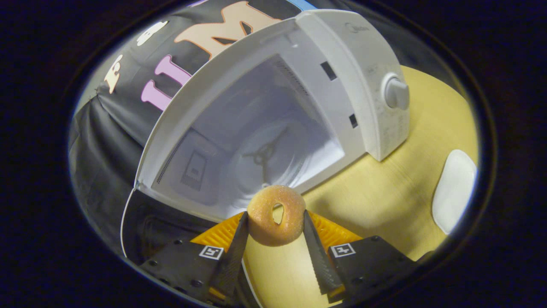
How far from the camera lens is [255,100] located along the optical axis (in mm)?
343

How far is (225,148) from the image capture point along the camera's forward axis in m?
0.410

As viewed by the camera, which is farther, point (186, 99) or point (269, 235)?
point (269, 235)

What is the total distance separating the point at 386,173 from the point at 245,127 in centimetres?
37.2

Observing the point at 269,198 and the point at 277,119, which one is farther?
the point at 277,119

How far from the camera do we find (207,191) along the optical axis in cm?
26.4

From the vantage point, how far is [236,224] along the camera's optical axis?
110 mm

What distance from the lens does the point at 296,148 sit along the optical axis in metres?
0.253

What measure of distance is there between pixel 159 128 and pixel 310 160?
8.60 inches

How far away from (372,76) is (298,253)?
0.280 meters

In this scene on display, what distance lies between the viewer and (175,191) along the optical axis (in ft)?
0.620

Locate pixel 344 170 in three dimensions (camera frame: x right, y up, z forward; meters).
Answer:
(0.125, -0.025, 0.217)

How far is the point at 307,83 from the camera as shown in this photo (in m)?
0.111

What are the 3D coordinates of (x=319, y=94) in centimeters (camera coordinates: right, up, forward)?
(4.6, 7.3, 11.9)

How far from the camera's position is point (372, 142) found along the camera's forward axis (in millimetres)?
152

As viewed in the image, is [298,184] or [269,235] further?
[298,184]

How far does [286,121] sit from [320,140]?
0.134 meters

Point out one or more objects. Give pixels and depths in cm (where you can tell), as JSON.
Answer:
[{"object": "microwave oven", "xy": [265, 128], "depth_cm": 36.5}, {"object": "yellow worktop", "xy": [376, 200], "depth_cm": 15.0}, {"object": "sugared doughnut", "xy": [276, 214], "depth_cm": 24.7}, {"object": "round turntable", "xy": [265, 162], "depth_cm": 27.4}, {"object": "white plate", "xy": [455, 191]}]
